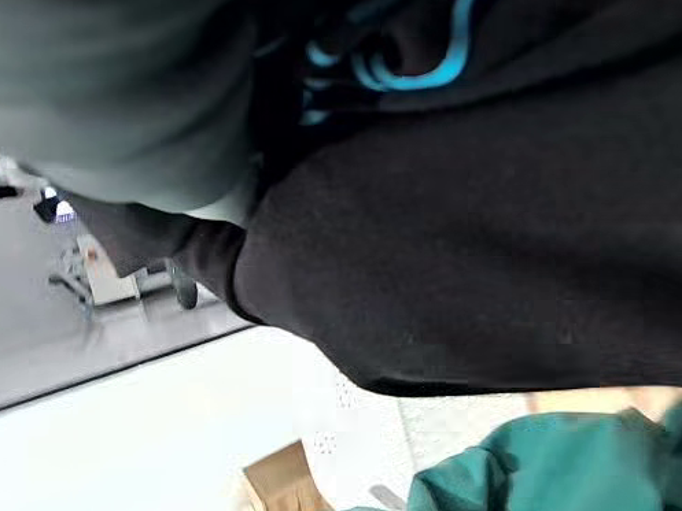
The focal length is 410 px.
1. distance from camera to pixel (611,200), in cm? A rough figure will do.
9 centimetres
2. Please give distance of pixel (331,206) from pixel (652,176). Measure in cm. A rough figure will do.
7 centimetres
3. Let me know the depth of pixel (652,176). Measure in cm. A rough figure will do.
9 centimetres
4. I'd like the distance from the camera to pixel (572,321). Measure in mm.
85 millimetres
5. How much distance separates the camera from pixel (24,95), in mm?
61 millimetres
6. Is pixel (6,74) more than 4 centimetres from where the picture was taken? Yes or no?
Yes
